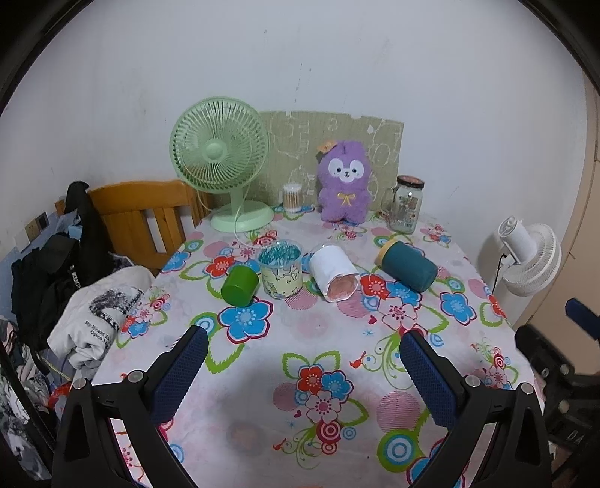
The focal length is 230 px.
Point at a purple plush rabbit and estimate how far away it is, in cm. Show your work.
Position in the image: (344, 170)
Edge pixels: (320, 182), (368, 182)
Size in the image = 368 − 320 = 48 px
Real size ≈ 12.4 cm
Distance = focal length × real size / size in the image = 230 × 12.4 / 48 = 59.4 cm
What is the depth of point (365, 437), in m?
0.195
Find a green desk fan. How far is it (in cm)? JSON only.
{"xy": [219, 139], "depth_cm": 38.6}
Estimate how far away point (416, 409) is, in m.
0.215
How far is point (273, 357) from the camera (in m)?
0.286
